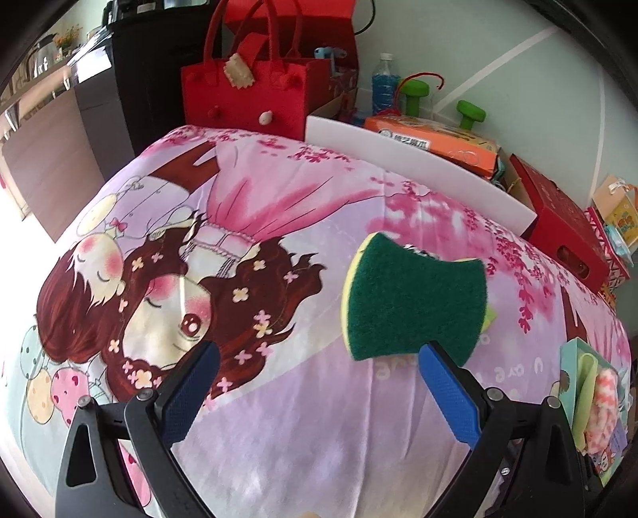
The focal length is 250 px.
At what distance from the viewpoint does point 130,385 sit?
13.4cm

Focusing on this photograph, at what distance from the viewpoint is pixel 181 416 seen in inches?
2.61

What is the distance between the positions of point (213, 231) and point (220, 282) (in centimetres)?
5.9

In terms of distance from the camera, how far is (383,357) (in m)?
0.173

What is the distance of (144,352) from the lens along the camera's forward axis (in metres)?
0.150

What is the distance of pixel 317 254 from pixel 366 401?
0.131 metres

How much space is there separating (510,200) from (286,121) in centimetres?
38.8

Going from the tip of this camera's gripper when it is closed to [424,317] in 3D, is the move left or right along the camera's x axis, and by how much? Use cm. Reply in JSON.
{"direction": "right", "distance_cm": 6.4}

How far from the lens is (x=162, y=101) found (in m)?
0.344

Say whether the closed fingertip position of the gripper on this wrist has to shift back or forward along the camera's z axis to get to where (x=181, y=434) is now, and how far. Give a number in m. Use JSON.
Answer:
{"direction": "back", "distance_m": 0.067}

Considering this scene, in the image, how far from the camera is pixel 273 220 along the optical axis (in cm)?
23.6

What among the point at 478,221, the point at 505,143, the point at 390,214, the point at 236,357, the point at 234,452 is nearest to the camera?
the point at 234,452

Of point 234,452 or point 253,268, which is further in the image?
point 253,268

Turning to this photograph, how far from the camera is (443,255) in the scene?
0.240 m

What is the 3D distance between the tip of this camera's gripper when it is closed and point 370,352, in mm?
34

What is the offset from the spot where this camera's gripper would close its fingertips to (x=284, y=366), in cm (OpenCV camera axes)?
(-2.3, 2.9, 3.1)

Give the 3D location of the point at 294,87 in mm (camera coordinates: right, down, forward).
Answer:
(-36, -286, 294)

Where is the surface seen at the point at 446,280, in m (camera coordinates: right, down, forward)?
(0.080, 0.004, 0.137)

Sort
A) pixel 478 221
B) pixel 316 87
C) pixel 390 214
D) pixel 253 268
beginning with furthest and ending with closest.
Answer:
pixel 316 87, pixel 478 221, pixel 390 214, pixel 253 268

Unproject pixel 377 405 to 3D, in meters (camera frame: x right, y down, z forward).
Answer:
(0.042, 0.093, 0.153)

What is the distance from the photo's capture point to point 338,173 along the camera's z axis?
11.60 inches

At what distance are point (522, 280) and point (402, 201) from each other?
195 mm

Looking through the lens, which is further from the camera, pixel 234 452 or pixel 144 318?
pixel 144 318

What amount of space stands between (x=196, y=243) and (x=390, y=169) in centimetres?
29.0

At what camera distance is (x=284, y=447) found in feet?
0.427

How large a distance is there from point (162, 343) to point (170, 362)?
0.017m

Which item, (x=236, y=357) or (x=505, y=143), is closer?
(x=236, y=357)
